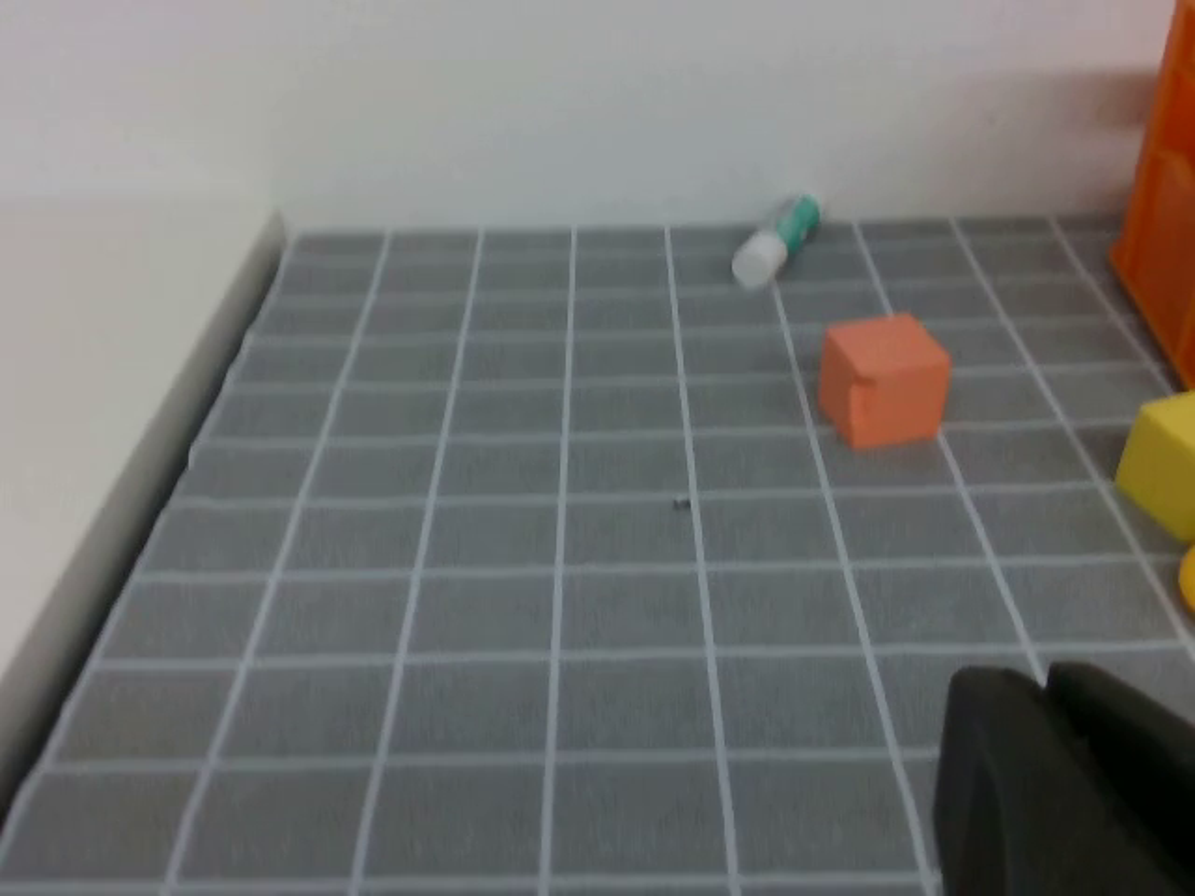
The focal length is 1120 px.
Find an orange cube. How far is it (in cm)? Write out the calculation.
Location: (885, 372)
Opposite edges: (821, 391), (948, 371)
Size in the image = sqrt((948 - 821)**2 + (391 - 371)**2) = 129 px
Real size ~ 5.0 cm
Distance from the camera = focal length * real size / size in the image = 1120 * 5.0 / 129 = 43.4 cm
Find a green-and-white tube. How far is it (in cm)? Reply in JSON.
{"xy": [760, 256], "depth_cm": 53.5}
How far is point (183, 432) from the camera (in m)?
0.467
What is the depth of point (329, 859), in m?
0.303
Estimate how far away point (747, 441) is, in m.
0.447
